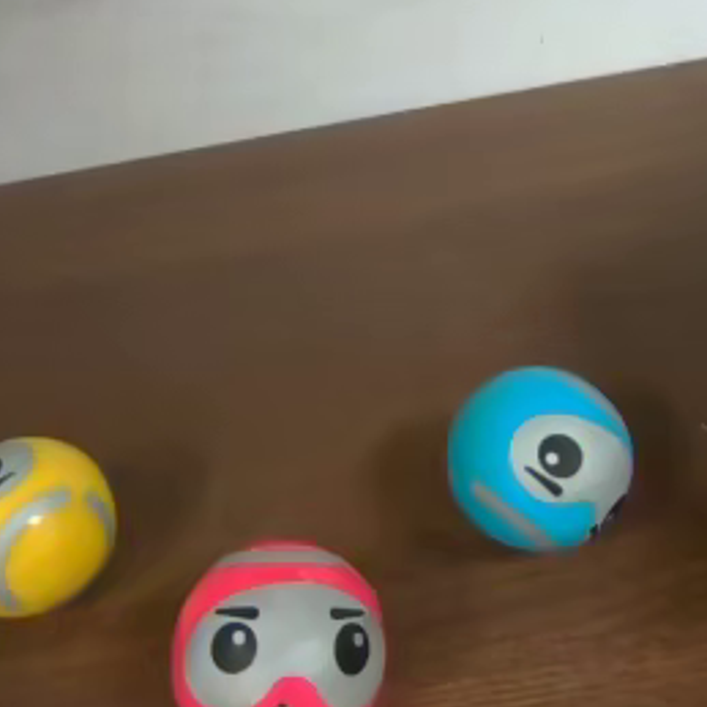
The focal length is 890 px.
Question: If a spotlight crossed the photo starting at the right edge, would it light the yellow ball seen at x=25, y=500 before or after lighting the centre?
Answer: After.

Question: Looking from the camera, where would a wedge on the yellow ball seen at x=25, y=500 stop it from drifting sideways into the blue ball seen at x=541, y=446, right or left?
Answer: Right.

